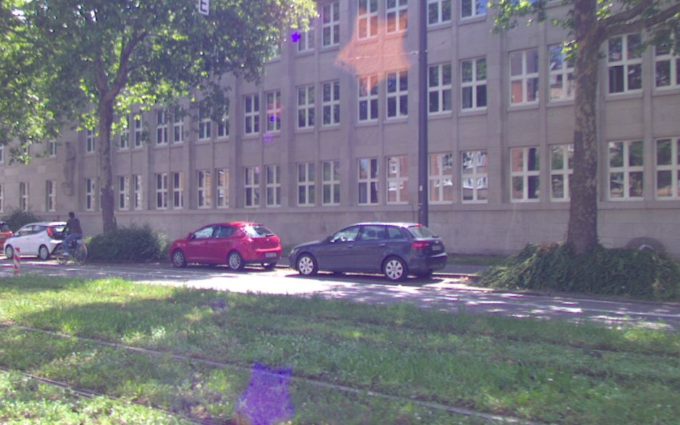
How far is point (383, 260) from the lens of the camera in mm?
17168

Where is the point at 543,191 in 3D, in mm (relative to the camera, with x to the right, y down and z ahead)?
(7128, -754, 25844)

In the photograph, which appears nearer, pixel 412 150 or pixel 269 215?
pixel 412 150

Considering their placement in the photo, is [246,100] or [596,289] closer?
[596,289]

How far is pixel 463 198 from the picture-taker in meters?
27.7

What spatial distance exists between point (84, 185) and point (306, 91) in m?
17.2

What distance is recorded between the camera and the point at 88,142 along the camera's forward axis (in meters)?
41.6

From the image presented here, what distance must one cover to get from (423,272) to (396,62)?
1439 centimetres

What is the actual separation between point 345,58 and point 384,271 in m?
15.3

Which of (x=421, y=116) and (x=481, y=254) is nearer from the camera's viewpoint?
(x=421, y=116)

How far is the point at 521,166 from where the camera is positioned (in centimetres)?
2891

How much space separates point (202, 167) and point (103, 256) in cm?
1238

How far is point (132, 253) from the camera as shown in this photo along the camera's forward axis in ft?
76.9

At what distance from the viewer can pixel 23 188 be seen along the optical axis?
4494 cm

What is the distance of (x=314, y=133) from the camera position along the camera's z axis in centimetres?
3133

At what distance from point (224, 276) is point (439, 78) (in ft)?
44.0

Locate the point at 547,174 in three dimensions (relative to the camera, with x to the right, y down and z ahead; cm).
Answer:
(724, -132, 2576)

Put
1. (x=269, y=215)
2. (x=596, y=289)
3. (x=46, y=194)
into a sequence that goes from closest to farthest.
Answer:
(x=596, y=289) < (x=269, y=215) < (x=46, y=194)

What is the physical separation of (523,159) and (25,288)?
18.6 metres

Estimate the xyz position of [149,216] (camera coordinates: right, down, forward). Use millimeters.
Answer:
(-10536, 240, 37057)

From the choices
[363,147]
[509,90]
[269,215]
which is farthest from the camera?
[269,215]

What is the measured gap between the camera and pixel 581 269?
15090 mm

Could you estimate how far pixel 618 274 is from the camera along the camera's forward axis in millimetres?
14702
